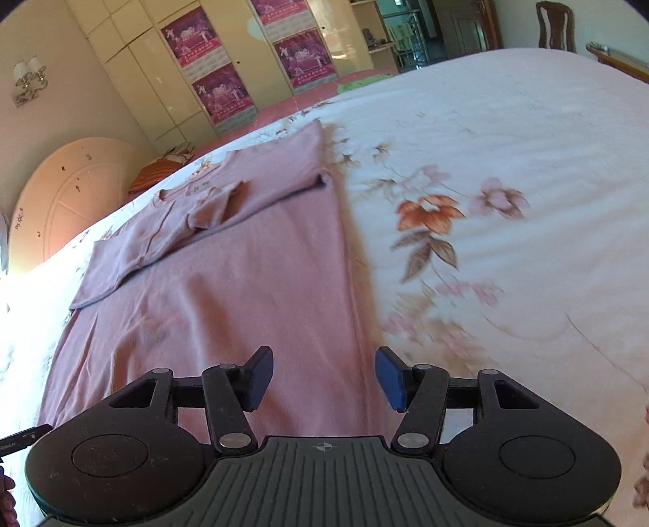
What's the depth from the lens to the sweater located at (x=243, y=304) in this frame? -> About 25.1 centimeters.
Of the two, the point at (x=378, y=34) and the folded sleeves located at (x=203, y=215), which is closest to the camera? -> The folded sleeves located at (x=203, y=215).
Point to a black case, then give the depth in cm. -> Not visible.
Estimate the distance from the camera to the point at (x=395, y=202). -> About 26.7 centimeters.
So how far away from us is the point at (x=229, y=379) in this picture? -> About 9.2 centimeters.
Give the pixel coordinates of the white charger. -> White charger not found.
